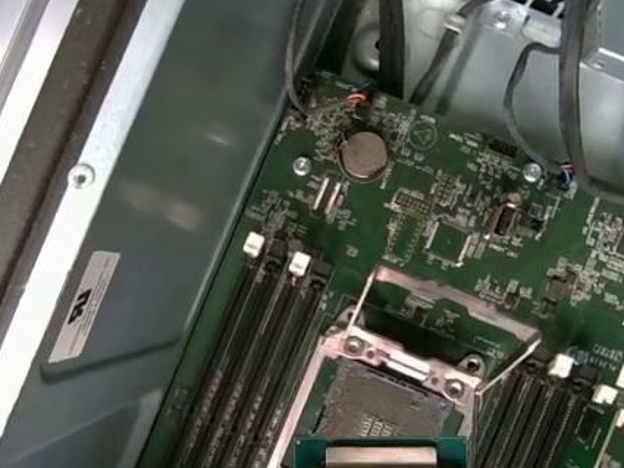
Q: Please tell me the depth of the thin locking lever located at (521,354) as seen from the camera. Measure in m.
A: about 0.241 m
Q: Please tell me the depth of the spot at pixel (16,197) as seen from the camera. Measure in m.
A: about 0.112 m
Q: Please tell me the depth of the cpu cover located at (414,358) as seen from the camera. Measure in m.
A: about 0.237 m
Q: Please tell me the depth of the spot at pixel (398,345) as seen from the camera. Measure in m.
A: about 0.234 m
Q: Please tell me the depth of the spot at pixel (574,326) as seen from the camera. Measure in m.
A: about 0.244 m
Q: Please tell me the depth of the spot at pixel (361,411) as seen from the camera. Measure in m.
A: about 0.244 m
